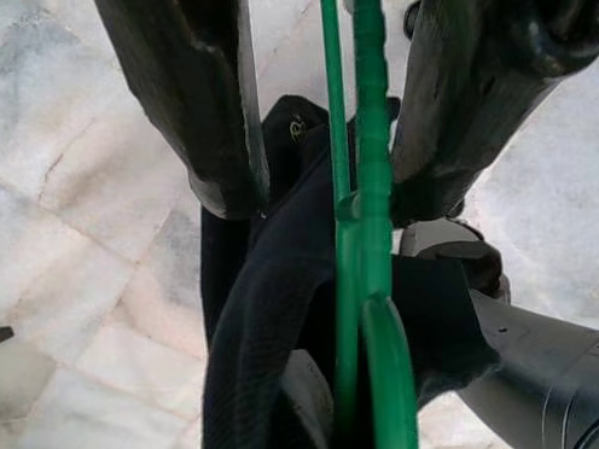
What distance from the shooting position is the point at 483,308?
1.132 ft

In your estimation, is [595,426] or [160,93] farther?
[595,426]

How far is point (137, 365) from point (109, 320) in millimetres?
107

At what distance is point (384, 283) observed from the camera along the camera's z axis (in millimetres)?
70

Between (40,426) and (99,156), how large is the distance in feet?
1.981

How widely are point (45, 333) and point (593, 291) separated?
1019mm

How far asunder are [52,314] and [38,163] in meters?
0.289

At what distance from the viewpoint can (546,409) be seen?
255 millimetres

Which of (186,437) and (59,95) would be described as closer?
(59,95)

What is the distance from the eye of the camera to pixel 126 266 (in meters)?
0.852

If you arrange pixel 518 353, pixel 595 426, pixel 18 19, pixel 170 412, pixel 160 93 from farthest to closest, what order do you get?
pixel 170 412, pixel 18 19, pixel 518 353, pixel 595 426, pixel 160 93

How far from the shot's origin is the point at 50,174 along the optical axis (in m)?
0.801

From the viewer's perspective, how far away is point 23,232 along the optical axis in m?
0.834

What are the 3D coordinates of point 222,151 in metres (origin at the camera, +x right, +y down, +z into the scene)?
(-0.012, -0.011, 0.073)

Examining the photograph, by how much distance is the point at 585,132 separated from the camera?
77.0 cm

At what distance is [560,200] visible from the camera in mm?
801

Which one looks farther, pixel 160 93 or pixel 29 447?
pixel 29 447

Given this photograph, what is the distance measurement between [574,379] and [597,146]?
25.73 inches

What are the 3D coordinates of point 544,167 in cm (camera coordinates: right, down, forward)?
(39.3, -9.1, 78.4)

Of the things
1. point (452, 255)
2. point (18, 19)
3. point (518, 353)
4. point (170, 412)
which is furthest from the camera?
point (170, 412)

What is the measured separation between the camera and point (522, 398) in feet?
0.887

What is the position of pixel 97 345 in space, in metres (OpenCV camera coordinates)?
(-0.392, 0.236, 0.906)

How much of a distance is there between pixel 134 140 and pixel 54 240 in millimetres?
241
